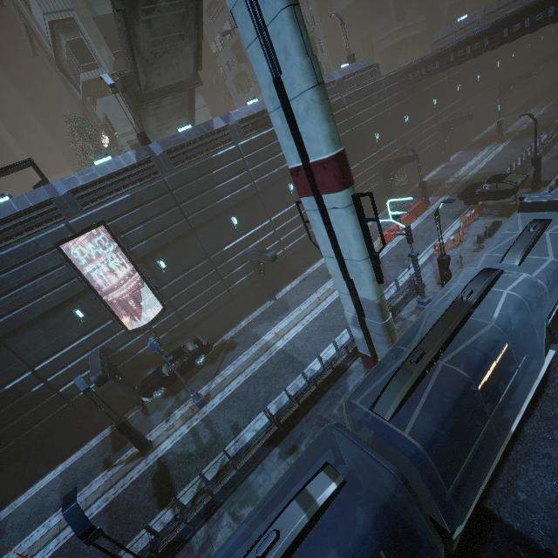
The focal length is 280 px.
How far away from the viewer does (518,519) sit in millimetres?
8492

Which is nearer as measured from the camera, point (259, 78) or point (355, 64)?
point (259, 78)

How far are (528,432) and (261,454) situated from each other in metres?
10.2

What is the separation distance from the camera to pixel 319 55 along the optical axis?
3944 cm

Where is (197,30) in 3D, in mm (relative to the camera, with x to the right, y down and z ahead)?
(-5405, -16505, 18500)

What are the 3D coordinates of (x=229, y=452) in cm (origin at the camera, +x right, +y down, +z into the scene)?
(-231, 817, 1311)

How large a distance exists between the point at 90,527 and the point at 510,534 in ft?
38.8

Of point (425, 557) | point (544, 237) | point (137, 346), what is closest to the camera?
point (425, 557)

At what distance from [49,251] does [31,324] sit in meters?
4.17

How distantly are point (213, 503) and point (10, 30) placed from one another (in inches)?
4118

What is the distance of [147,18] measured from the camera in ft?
52.3

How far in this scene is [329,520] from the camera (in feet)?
22.1

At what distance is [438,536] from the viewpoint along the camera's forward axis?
6164mm

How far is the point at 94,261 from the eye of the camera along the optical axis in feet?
54.0

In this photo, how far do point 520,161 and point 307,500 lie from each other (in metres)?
33.2

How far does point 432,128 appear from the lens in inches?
1315

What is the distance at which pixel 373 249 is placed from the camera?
9.52 metres

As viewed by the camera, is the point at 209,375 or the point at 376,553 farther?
the point at 209,375

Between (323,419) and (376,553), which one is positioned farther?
(323,419)

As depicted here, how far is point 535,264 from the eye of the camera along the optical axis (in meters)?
11.6

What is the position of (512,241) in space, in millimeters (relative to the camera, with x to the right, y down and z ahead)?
(10652, -1732, 12742)

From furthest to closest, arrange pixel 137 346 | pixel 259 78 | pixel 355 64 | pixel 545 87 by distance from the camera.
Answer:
1. pixel 545 87
2. pixel 355 64
3. pixel 137 346
4. pixel 259 78

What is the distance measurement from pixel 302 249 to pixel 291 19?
18.9 m
